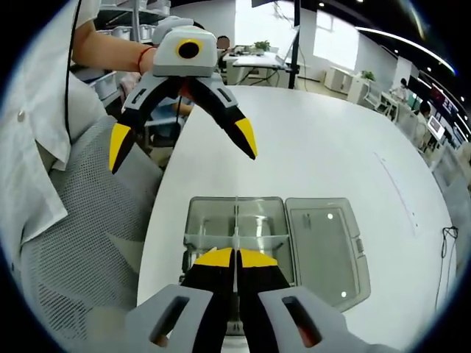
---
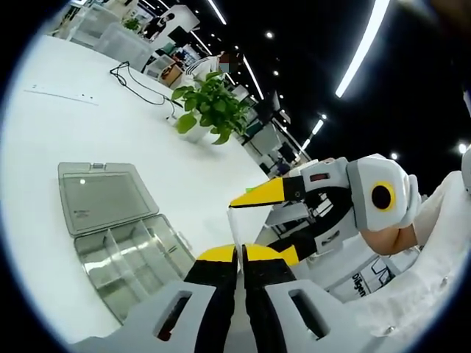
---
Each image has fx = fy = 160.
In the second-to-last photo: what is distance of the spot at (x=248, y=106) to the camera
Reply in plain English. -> Roughly 466 millimetres.
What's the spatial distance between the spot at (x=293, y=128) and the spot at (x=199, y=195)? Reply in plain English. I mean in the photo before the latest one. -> Somewhere around 301 millimetres.
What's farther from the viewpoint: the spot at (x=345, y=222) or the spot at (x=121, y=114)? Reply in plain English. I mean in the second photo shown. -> The spot at (x=121, y=114) is further away.
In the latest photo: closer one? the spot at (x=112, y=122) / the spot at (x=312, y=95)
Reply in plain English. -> The spot at (x=112, y=122) is in front.
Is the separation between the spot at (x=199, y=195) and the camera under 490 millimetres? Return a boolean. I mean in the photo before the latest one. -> True
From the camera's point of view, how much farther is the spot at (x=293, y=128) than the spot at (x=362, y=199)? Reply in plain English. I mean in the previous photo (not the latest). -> The spot at (x=293, y=128) is farther by 149 millimetres.
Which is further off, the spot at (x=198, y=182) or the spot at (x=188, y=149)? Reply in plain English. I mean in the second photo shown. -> The more distant is the spot at (x=188, y=149).
